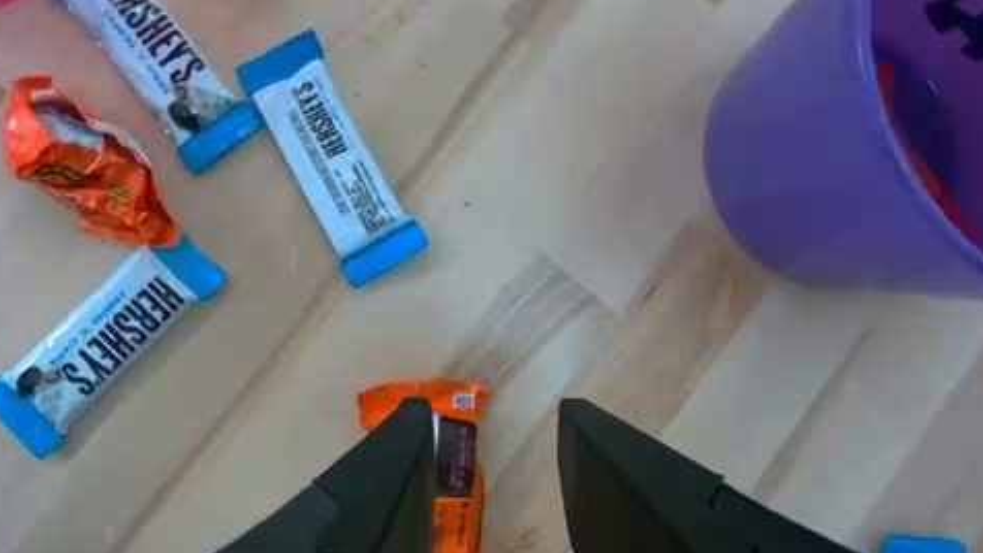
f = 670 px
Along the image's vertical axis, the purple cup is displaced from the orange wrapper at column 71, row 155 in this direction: up.
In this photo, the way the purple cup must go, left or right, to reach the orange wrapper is left.
